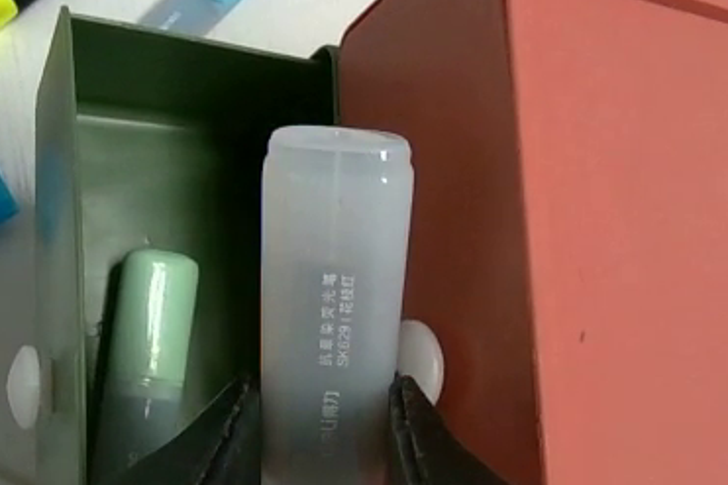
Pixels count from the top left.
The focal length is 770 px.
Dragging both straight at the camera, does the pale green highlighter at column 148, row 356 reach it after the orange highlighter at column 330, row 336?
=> Yes
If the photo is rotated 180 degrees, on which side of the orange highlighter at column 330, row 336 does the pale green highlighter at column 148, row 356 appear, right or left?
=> Right
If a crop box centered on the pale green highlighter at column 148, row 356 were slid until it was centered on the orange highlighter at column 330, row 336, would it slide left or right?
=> Right
